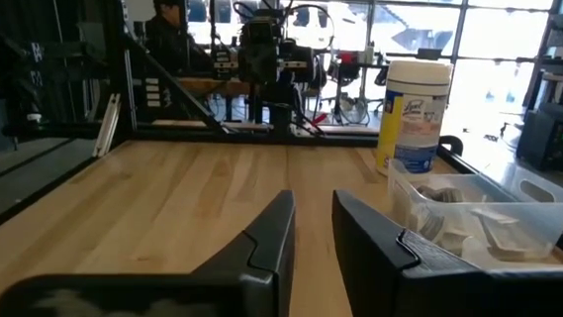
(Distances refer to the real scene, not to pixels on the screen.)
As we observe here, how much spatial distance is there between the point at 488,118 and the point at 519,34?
114.1 cm

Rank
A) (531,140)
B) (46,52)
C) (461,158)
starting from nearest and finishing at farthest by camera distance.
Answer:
(461,158) → (46,52) → (531,140)

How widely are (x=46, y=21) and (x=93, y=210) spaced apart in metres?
3.966

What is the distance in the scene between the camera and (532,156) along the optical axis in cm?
314.7

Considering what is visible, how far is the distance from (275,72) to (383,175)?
0.278 m

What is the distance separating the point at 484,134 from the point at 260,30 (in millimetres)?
4423

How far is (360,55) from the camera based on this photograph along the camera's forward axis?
4462 millimetres

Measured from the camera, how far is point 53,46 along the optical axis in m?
0.745

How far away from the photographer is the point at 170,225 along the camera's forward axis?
0.432 m

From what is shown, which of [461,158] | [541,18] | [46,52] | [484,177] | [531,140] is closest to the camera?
[484,177]

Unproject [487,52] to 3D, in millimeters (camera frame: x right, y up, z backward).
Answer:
(2794, 1443, -4228)

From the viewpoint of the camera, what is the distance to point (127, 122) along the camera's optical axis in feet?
2.425

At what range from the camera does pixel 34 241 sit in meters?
0.389

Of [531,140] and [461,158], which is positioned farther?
[531,140]

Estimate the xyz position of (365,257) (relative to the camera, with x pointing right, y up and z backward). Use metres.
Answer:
(0.020, -0.024, -0.077)

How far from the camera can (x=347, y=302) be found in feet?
1.032

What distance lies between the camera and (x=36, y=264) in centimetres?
35.1

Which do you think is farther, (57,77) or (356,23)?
(356,23)

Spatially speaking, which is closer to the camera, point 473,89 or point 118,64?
point 118,64

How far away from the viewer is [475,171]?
595 mm

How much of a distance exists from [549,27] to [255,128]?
181.64 inches

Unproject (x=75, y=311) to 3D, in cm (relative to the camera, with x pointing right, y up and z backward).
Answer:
(-2.2, -1.6, -3.4)

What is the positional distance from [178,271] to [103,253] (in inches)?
3.86
